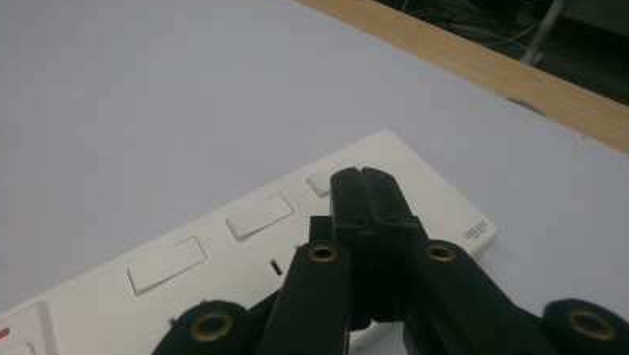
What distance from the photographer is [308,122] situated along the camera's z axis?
0.245 m

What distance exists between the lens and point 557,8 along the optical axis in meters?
1.266

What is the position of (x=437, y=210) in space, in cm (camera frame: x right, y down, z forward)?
(6.1, 1.6, 17.1)

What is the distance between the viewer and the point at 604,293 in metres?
0.173

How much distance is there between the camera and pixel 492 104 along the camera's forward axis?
0.267 m

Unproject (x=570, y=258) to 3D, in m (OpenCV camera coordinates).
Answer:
(0.139, 0.044, 0.185)

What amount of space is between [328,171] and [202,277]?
3.12 inches

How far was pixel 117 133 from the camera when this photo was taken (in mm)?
231

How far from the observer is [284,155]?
22.4 cm

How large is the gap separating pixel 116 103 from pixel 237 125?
0.092 meters

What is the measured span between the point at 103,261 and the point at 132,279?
4.3cm

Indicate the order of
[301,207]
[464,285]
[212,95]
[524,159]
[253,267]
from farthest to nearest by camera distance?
[212,95], [524,159], [301,207], [253,267], [464,285]

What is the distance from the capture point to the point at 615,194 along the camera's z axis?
0.215 metres

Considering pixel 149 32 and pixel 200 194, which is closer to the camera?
pixel 200 194

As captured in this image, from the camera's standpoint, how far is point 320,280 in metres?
0.064

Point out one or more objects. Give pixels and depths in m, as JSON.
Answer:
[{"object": "smooth white tabletop", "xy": [143, 79], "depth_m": 0.269}, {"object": "long white plastic power strip", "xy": [223, 253], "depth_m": 0.153}]

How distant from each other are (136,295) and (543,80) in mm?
366

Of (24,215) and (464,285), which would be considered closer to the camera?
(464,285)
